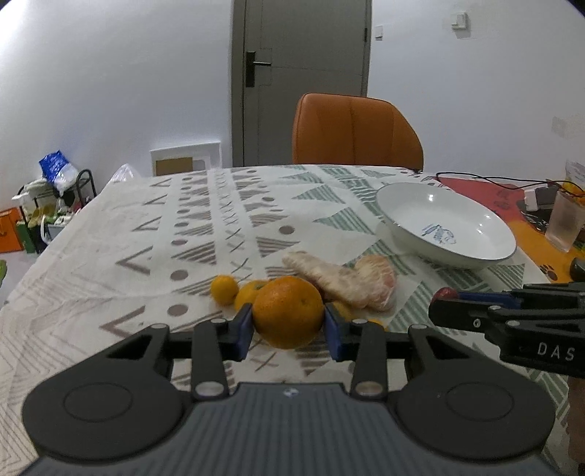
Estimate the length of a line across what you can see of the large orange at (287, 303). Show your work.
Physical size ≈ 3.8 cm
Endpoints: (287, 276), (287, 348)
Size in the image = 348 - 276 = 72 px
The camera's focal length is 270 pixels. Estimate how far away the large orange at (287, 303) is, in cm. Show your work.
Depth = focal length × physical size / size in the image = 270 × 3.8 / 72 = 14.2 cm
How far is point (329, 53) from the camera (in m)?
1.399
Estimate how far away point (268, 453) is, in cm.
4.0
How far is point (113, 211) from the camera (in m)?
0.368
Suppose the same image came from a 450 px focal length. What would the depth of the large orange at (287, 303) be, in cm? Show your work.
Depth = focal length × physical size / size in the image = 450 × 3.8 / 72 = 23.8 cm
